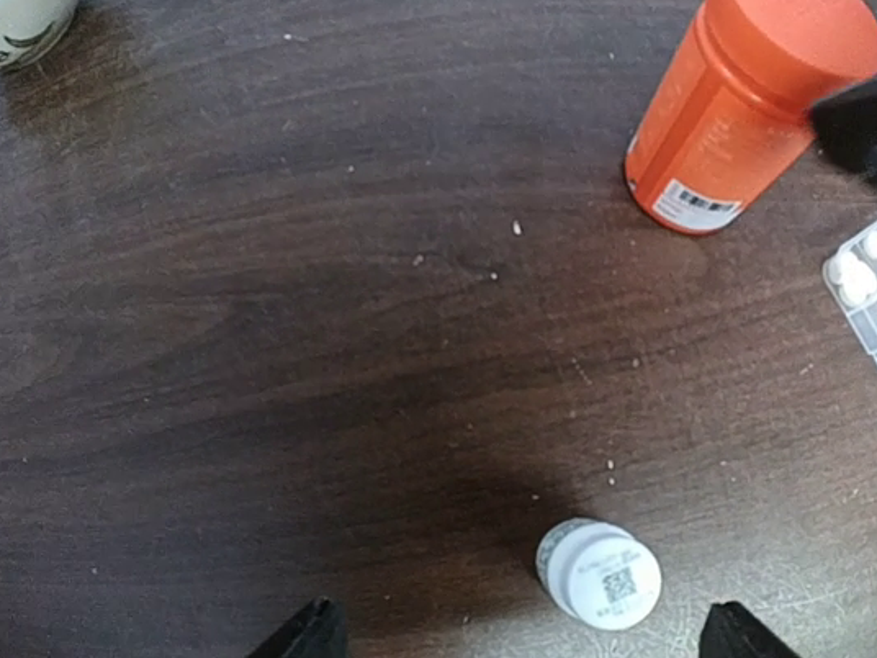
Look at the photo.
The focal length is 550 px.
Before grasping, the arm should get the orange bottle at pixel (779, 35) into the image centre. Should the camera yaw left or right?
right
If the camera were pointing due south, would the small white bottle at pixel (598, 572) be west or east of the orange bottle at pixel (779, 35)?
east
